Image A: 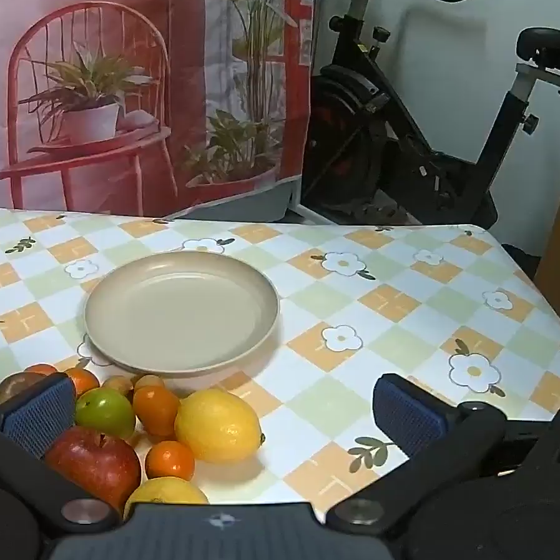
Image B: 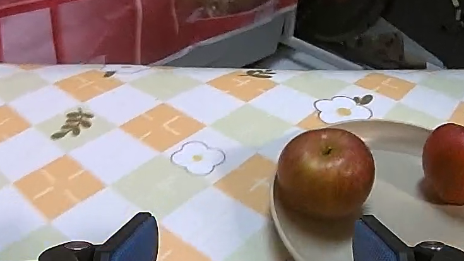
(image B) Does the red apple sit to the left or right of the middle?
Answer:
right
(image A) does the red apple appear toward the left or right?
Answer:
left
